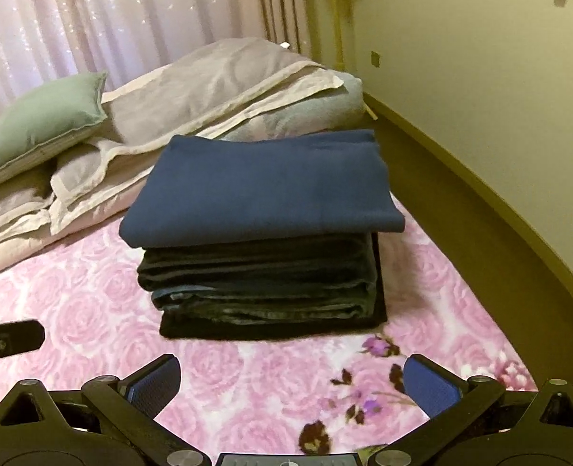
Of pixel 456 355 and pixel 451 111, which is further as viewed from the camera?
pixel 451 111

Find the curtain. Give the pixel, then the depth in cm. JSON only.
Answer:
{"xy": [53, 15], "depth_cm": 118.1}

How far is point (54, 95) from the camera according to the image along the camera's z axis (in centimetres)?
68.7

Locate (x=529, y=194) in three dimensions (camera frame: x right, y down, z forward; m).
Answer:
(0.970, -0.186, 1.175)

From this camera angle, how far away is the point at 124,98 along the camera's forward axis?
89.8 centimetres

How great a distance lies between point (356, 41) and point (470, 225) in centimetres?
133.7

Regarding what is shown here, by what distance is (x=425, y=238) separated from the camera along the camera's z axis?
23.64 inches

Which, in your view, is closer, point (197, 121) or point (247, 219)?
point (247, 219)

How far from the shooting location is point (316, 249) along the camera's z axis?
0.407 metres

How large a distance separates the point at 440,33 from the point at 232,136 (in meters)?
1.179

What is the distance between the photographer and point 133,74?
1.585 metres

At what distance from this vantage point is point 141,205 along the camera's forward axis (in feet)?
1.454

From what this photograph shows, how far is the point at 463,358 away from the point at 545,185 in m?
1.044

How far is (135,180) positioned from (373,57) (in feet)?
5.468

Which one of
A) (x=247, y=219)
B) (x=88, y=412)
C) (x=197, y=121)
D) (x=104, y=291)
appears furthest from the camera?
(x=197, y=121)

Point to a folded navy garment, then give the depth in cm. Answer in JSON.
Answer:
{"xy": [264, 191], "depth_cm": 42.0}

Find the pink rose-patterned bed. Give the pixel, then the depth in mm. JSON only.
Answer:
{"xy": [77, 323], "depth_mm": 572}

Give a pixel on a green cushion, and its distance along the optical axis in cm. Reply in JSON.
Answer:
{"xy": [36, 126], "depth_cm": 62.7}

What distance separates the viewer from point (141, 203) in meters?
0.447

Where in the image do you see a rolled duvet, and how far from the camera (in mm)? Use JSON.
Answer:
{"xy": [204, 96], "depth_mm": 781}

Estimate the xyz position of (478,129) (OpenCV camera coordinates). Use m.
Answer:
(0.827, -0.472, 1.338)

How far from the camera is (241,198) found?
1.362 ft
